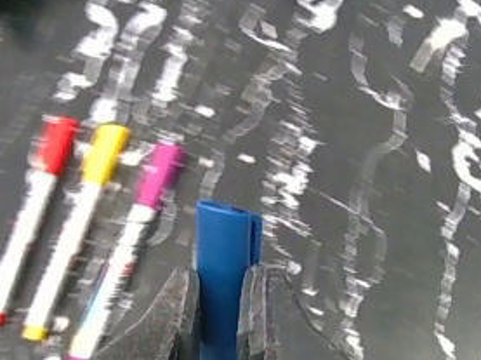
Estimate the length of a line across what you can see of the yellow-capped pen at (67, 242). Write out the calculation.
Real span ≈ 14.1 cm
Endpoints: (28, 337), (116, 125)
Span in the image = √((116 - 28)² + (337 - 125)²) = 230 px
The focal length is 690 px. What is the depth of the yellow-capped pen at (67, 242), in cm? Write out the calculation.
Distance from the camera = focal length · real span / span in the image = 690 · 14.1 / 230 = 42.3 cm
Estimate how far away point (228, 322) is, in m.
0.145
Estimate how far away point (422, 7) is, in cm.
38.8
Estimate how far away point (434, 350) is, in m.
0.310
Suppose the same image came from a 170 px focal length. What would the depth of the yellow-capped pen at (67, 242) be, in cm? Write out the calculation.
Distance from the camera = focal length · real span / span in the image = 170 · 14.1 / 230 = 10.4 cm
